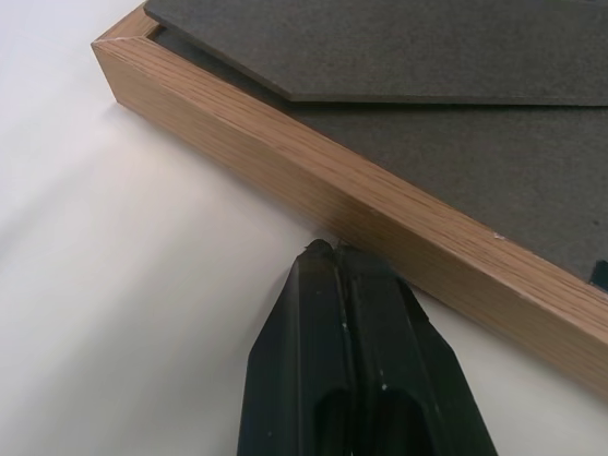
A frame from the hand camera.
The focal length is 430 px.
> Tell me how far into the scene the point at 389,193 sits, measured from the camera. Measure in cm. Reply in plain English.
Depth: 8.5 cm.
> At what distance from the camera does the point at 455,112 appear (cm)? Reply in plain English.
I'd say 9.8 cm.
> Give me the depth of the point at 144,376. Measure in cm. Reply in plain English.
8.9 cm from the camera.
